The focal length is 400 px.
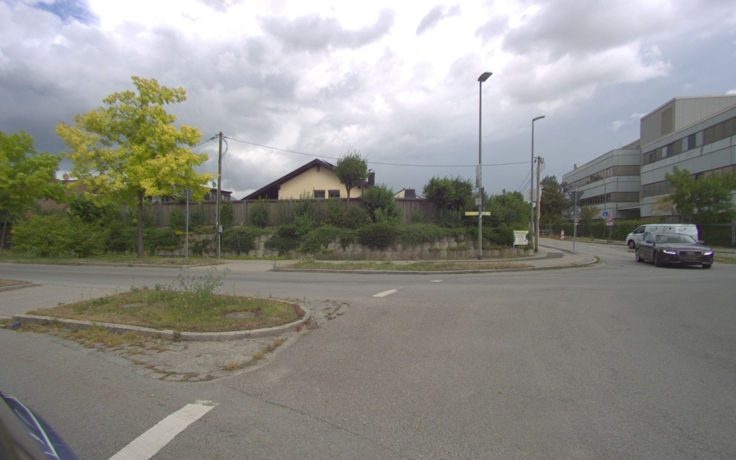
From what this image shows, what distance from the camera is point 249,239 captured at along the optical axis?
2103cm

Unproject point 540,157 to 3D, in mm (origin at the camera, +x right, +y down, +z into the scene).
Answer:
(9948, -4072, 23339)

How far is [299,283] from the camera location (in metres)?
10.1

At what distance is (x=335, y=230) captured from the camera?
20179mm

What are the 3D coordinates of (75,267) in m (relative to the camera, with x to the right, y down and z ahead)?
(-10.35, 1.30, 13.79)

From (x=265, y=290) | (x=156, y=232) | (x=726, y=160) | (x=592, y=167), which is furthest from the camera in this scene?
(x=592, y=167)

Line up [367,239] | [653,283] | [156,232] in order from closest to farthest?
1. [653,283]
2. [367,239]
3. [156,232]

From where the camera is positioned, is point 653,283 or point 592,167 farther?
point 592,167

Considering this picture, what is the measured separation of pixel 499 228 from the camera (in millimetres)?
20620

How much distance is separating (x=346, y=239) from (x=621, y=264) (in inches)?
476

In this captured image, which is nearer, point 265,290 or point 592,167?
point 265,290

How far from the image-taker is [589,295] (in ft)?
26.8

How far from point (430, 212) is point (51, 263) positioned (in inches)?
703

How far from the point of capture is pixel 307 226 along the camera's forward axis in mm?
20577

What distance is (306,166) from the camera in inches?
1543

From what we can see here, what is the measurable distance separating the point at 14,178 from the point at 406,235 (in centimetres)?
1876

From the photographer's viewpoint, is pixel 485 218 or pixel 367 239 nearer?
pixel 367 239

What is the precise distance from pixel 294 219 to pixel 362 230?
4.86m

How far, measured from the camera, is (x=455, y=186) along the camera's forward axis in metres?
22.5

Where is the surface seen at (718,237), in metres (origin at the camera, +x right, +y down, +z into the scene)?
(26.68, 0.54, 31.21)

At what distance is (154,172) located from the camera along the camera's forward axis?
15092mm

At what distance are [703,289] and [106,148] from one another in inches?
746

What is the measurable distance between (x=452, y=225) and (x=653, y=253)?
8405mm
